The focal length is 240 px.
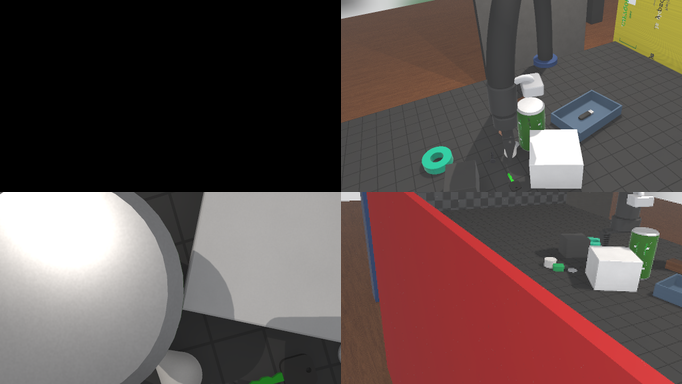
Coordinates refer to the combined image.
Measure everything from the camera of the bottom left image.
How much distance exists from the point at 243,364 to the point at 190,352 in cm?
4.1

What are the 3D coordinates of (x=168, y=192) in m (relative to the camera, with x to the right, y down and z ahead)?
(-0.001, -0.073, 0.182)

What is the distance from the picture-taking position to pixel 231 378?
0.588 ft

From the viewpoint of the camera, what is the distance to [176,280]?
2.42 inches

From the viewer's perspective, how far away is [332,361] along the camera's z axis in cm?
17.6

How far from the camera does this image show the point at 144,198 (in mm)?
182

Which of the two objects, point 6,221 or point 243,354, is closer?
point 6,221

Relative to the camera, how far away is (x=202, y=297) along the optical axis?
0.105 m

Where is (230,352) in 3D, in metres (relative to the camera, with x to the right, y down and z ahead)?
(0.045, 0.049, 0.179)

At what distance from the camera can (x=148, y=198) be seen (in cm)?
18.2

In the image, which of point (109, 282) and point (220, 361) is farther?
point (220, 361)

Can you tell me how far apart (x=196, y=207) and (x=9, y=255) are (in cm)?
14.4

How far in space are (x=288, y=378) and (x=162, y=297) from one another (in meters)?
0.158

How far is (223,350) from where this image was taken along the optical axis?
18.0 cm

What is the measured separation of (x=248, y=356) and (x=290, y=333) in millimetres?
36

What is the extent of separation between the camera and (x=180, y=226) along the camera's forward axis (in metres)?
0.181
